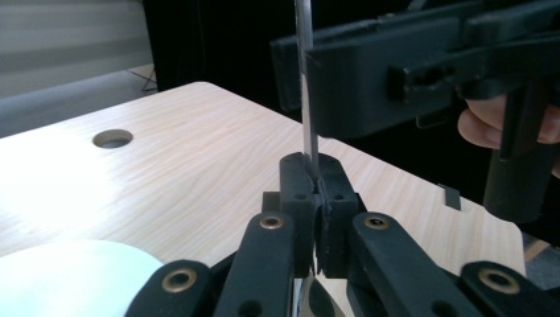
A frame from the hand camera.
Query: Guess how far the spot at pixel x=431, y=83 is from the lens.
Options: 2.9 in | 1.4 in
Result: 2.9 in
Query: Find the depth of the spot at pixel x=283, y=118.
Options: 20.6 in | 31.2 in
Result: 20.6 in
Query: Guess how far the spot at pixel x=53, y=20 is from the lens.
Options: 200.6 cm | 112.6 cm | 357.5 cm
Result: 112.6 cm
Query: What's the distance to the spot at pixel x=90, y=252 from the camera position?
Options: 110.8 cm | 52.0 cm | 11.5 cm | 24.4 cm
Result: 24.4 cm
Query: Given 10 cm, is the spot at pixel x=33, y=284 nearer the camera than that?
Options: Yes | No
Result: No
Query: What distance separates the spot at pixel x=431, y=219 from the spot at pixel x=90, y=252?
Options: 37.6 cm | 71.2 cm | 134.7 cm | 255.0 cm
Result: 37.6 cm
